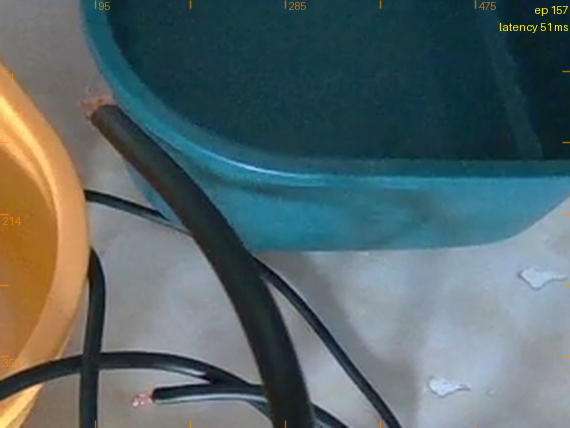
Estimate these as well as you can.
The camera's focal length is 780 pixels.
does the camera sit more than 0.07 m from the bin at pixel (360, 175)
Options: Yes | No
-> Yes
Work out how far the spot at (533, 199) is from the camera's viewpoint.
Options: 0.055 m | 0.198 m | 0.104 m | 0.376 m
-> 0.198 m
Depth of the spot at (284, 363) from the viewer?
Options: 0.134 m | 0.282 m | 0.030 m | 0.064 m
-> 0.064 m
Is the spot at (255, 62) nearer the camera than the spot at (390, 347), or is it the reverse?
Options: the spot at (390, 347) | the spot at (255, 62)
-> the spot at (390, 347)
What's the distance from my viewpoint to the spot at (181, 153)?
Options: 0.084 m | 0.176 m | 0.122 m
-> 0.176 m
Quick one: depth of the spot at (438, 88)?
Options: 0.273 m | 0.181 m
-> 0.273 m
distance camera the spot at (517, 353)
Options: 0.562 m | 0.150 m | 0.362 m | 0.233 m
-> 0.233 m
